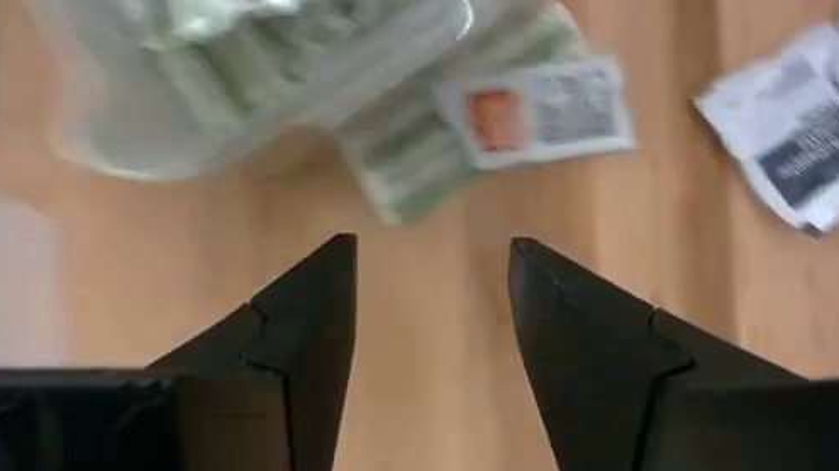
Straight-line range from the fingertips to the white antiseptic towelette packet near <826, 149>: 15cm.
